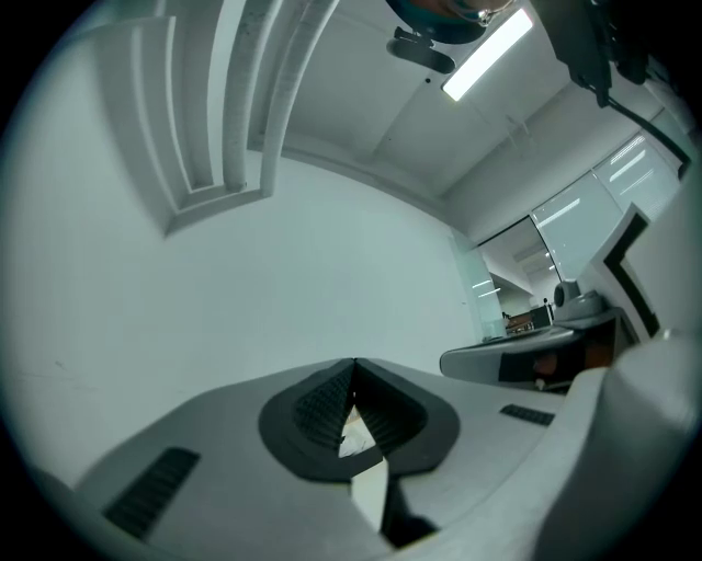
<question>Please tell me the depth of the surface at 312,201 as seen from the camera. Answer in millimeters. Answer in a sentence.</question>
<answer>That's 993 mm.</answer>
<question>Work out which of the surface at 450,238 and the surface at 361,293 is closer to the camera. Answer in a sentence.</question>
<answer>The surface at 361,293 is the nearer one.</answer>
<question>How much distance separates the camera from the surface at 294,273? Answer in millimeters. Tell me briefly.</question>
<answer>Approximately 786 mm.</answer>
